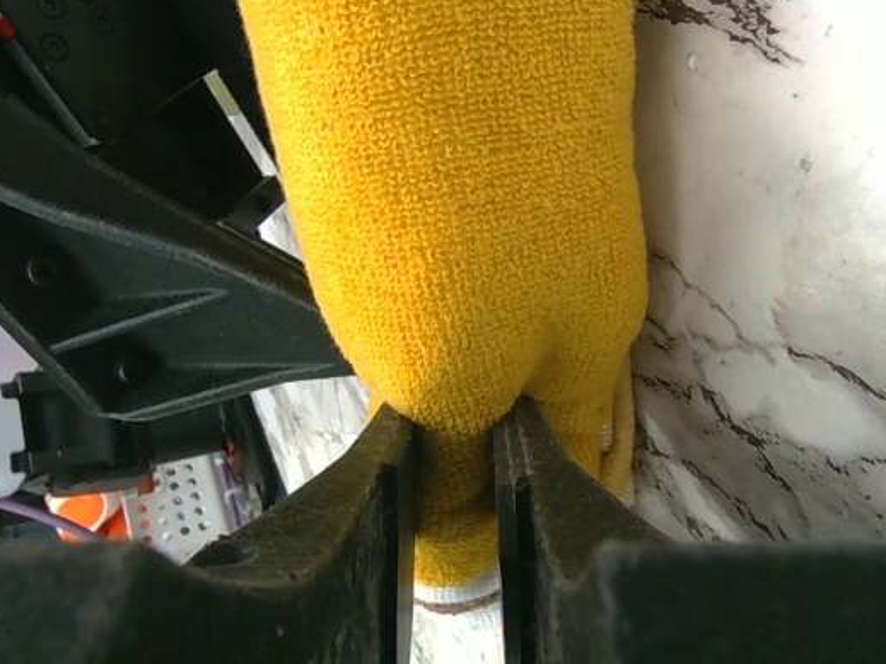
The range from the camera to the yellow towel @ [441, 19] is 4.0 inches.
